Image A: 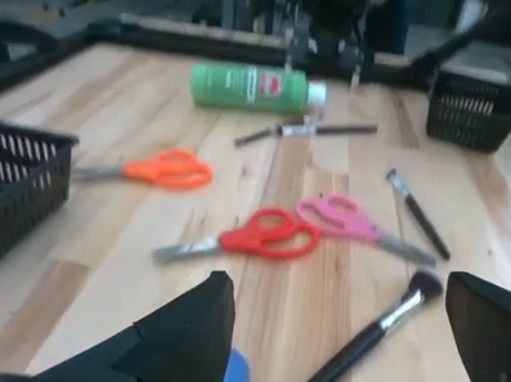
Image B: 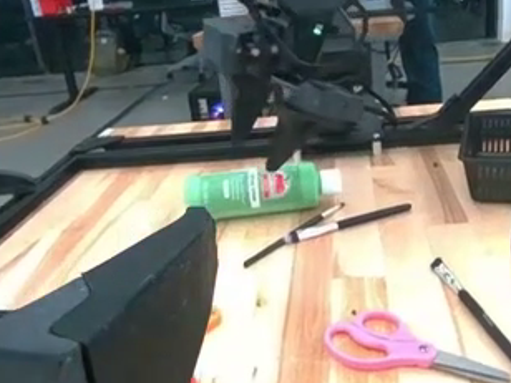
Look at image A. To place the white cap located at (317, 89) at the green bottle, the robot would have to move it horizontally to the left in the image.
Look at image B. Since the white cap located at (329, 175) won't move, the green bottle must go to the right in the image to meet it.
